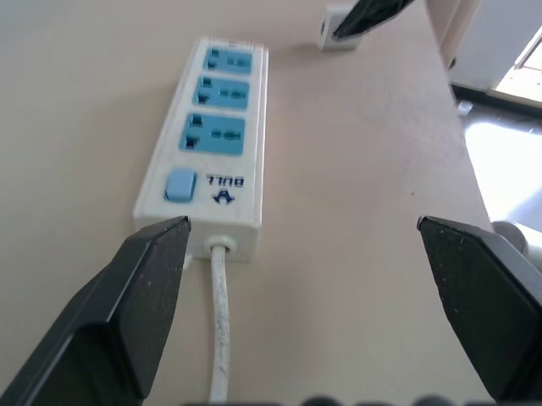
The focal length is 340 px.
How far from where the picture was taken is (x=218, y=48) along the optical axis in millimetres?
237

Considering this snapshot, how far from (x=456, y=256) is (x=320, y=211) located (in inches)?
4.70

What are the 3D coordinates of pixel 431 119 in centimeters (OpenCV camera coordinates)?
(13.5, -7.1, 27.8)

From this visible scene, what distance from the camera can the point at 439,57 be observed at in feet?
1.162

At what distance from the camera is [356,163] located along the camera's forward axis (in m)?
0.233

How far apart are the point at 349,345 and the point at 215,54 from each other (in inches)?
7.96

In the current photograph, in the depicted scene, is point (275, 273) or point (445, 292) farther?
point (275, 273)

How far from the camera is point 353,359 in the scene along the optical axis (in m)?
0.150

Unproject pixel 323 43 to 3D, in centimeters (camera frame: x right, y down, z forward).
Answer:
(5.2, -15.9, 32.9)

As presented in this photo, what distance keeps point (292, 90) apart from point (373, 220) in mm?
140

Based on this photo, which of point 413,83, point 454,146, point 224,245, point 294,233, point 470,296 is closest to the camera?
point 470,296

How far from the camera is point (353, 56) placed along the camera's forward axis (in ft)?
1.092

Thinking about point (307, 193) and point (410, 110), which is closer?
point (307, 193)

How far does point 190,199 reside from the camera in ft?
0.486

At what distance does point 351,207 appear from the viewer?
8.14 inches

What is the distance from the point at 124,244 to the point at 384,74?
312 millimetres

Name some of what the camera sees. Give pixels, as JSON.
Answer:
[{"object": "small white block", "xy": [329, 31]}]

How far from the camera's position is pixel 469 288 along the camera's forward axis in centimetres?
7.8
